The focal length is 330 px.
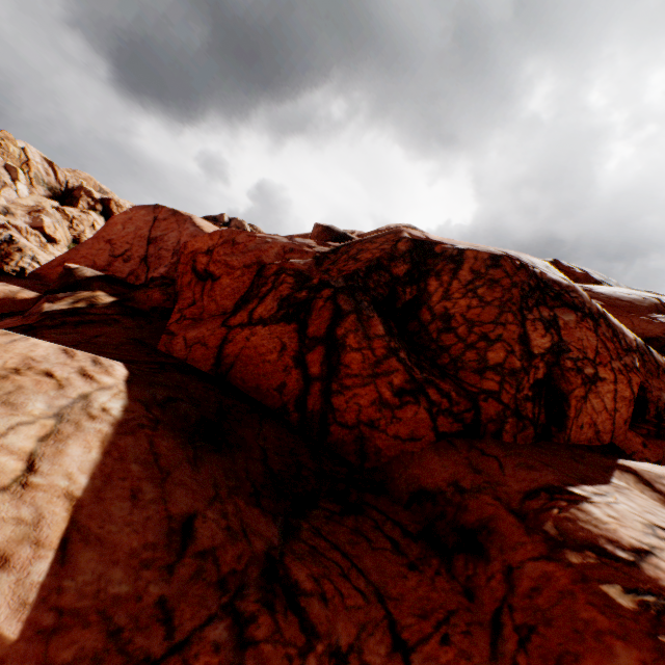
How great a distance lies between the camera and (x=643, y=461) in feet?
35.7

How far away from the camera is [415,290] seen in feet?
36.3

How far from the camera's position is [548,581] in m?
5.57

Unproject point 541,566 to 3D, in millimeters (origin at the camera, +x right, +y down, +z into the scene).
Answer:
(3618, 4049, 5746)

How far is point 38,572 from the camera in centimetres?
372

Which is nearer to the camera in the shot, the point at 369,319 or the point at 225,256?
the point at 369,319

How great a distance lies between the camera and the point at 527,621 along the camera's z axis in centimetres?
555

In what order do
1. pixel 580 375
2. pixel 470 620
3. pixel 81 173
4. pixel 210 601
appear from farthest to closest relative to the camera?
pixel 81 173 → pixel 580 375 → pixel 470 620 → pixel 210 601

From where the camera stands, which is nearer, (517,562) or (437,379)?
(517,562)

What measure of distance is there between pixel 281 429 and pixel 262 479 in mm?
2798

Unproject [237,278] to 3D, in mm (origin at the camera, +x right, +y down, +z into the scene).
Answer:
(-3646, -2052, 12750)

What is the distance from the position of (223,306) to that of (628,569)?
12.6 metres

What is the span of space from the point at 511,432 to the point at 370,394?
3.90 metres

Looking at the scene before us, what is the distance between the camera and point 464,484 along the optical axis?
774 centimetres

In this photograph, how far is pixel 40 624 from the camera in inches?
136

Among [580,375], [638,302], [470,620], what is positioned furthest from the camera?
[638,302]

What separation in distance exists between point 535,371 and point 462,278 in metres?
3.45

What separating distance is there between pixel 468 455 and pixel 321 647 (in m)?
5.23

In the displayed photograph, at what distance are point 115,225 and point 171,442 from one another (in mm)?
31267

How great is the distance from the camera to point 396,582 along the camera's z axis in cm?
608

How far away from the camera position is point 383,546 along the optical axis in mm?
6574

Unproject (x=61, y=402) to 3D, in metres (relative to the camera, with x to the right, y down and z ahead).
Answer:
(-4.17, 1.08, 5.12)

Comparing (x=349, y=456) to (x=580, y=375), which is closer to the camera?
(x=349, y=456)
